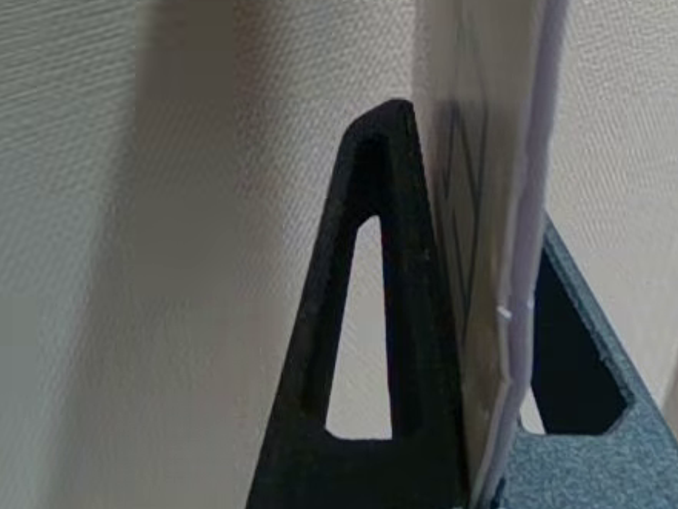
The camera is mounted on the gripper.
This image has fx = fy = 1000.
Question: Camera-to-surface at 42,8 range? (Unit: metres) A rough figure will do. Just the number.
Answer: 0.13

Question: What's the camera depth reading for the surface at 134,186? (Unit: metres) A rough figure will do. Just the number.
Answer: 0.15

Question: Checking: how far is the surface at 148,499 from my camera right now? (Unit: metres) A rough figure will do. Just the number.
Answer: 0.19

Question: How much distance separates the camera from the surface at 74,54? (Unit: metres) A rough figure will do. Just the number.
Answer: 0.13

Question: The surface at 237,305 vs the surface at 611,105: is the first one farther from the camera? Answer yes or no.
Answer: No.

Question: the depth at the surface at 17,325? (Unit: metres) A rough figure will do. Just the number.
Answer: 0.15

